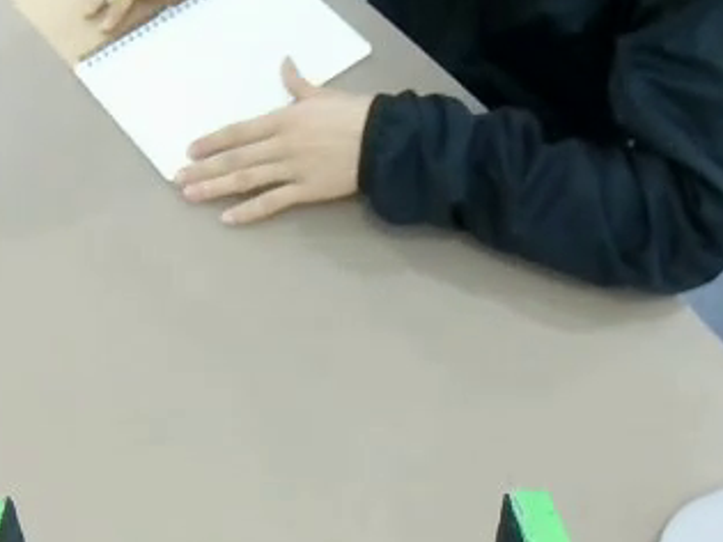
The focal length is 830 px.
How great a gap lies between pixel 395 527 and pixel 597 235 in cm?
24.8

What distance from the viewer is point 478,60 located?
745 millimetres

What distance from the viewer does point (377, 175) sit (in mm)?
588

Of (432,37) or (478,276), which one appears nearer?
(478,276)

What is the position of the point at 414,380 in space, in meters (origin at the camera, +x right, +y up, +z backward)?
(0.037, -0.076, -0.582)

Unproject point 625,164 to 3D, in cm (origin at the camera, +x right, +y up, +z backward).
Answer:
(19.1, 7.9, -58.4)

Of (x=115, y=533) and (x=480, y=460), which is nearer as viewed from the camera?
(x=115, y=533)

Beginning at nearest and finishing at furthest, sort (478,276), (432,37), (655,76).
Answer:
(655,76) < (478,276) < (432,37)

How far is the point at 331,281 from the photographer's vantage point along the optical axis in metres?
0.606

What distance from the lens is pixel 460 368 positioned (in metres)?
0.590

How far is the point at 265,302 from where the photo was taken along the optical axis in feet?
1.947

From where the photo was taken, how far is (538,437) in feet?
1.888

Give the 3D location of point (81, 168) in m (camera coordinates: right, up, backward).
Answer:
(-0.216, 0.081, -0.620)

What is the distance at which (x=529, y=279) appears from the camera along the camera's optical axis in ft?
2.052

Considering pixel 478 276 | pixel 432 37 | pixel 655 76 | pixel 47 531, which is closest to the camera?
pixel 47 531

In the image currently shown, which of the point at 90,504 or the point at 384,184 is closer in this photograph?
the point at 90,504

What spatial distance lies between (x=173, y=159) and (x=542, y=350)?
0.315 meters

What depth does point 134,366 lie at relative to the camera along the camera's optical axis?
0.564 m

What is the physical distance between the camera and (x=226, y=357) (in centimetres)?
57.4

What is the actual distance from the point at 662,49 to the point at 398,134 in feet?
0.656

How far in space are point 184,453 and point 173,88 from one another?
29.6 centimetres

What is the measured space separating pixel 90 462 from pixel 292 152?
0.261 metres

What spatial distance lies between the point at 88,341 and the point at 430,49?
16.28 inches
